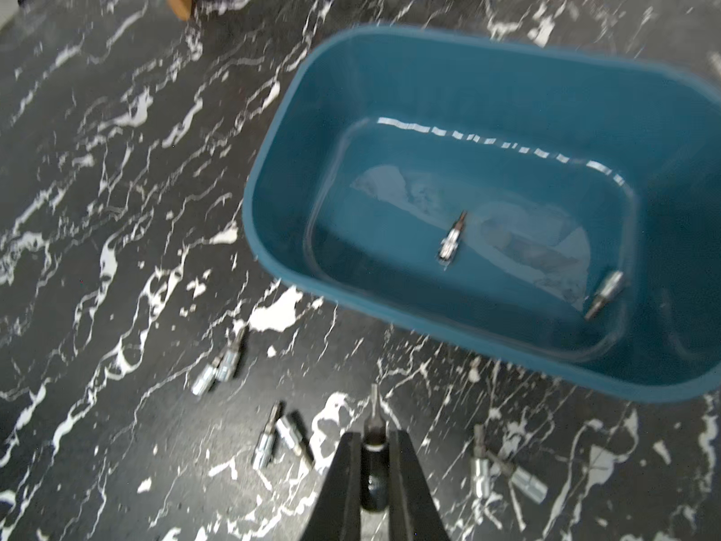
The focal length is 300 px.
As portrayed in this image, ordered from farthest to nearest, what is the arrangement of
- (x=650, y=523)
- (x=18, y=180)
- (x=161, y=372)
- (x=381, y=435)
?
(x=18, y=180), (x=161, y=372), (x=650, y=523), (x=381, y=435)

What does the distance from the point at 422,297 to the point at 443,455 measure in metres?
0.090

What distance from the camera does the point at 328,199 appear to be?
235 mm

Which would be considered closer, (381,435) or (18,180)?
(381,435)

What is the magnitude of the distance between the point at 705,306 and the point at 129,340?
35.0 cm

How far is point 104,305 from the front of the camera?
24.3 cm

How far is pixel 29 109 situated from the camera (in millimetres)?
318

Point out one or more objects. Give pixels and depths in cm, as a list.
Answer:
- desktop (96, 244): 26.0 cm

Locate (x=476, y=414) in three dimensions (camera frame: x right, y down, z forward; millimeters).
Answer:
(72, 83, 183)

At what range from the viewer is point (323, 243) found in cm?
22.6

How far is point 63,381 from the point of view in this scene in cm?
23.1

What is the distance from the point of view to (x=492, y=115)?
21.1 centimetres

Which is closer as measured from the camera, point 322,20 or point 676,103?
point 676,103

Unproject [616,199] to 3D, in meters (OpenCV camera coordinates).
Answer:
(0.176, -0.045, 0.199)

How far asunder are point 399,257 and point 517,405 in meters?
0.115

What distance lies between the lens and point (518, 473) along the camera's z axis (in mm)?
167

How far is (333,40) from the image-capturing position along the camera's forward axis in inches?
7.64

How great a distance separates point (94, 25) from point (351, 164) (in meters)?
0.339
